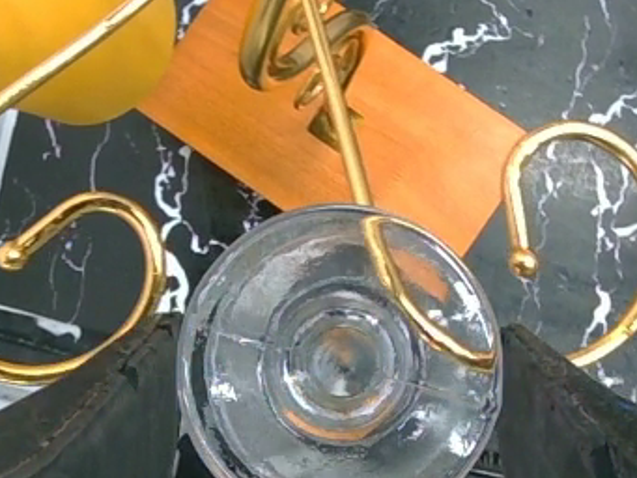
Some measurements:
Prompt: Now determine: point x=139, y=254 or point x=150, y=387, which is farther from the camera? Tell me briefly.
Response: Looking at point x=139, y=254 and point x=150, y=387, the one further back is point x=139, y=254.

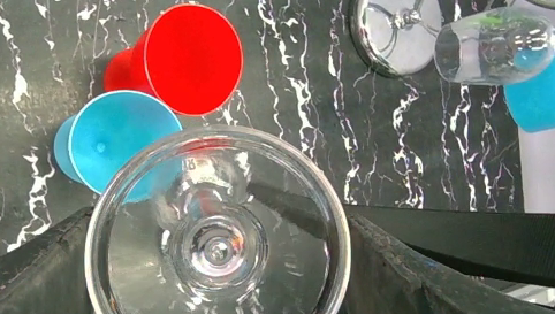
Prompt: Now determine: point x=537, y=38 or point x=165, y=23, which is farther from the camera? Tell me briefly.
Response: Looking at point x=537, y=38 and point x=165, y=23, the one further back is point x=537, y=38.

